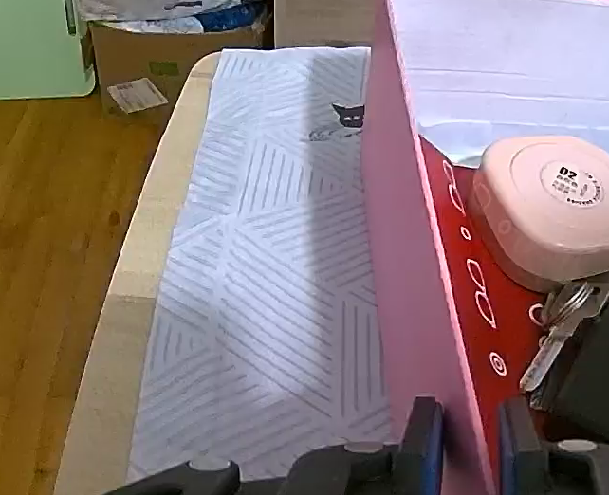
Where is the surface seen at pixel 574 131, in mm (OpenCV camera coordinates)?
(133, -59, 332)

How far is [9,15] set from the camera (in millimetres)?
1387

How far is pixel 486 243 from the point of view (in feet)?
0.950

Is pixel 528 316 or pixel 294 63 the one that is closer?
pixel 528 316

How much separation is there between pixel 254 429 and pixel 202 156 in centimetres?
15.0

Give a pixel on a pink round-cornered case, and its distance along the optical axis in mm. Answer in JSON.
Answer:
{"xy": [560, 210], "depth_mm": 277}

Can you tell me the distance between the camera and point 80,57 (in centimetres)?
144.1

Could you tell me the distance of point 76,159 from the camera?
1.394m

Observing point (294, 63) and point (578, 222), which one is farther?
point (294, 63)

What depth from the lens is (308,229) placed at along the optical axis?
0.316 metres

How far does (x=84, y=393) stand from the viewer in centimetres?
26.6

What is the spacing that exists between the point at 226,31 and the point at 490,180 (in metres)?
1.051

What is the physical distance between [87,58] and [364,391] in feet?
4.480

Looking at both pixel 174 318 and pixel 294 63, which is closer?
pixel 174 318

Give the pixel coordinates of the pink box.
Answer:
[413,271]

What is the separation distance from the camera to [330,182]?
13.25 inches

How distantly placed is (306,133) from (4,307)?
3.200ft

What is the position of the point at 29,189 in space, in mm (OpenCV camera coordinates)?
(-556, -113, 1343)

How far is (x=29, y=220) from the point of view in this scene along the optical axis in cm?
129.0
